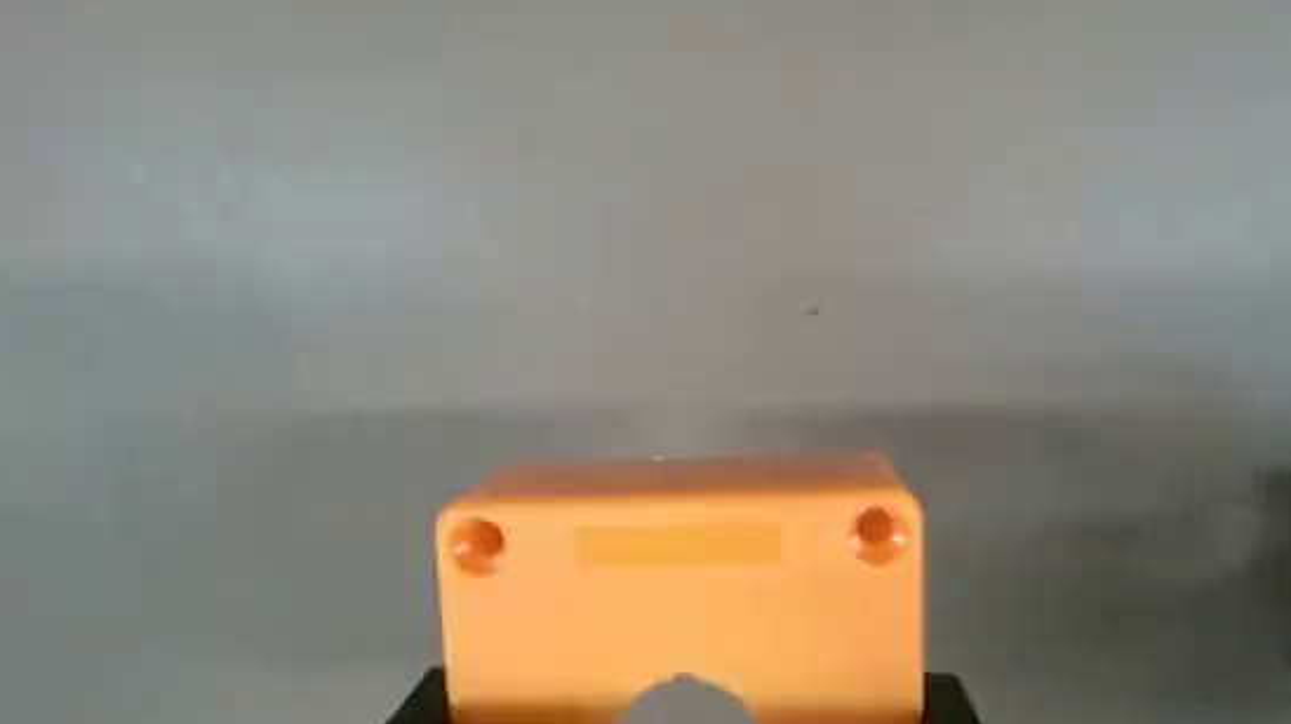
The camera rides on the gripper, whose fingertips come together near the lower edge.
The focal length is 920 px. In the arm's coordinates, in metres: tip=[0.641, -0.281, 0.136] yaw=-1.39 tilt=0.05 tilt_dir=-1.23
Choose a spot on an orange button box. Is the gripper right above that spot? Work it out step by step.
Orange button box: pixel (683, 602)
Where the gripper would land: (707, 513)
Offset right in the picture: about -0.002 m
Offset up in the picture: about 0.025 m, after correcting for the viewing angle (in raw pixels, the point is below the landing spot)
Picture right, in the arm's axes = (cos(yaw), sin(yaw)) = (cos(-1.39), sin(-1.39)) = (0.180, -0.984)
Picture up, in the arm's axes = (-sin(yaw), cos(yaw)) = (0.984, 0.180)
Move = offset right * picture right + offset up * picture up = -0.002 * (0.180, -0.984) + 0.025 * (0.984, 0.180) = (0.024, 0.006) m
New position = tip + move = (0.641, -0.281) + (0.024, 0.006) = (0.665, -0.275) m
Distance to move = sqrt(0.024^2 + 0.006^2) = 0.025 m
Lined up (within 0.02 m)? 0.025 >= 0.02, so no
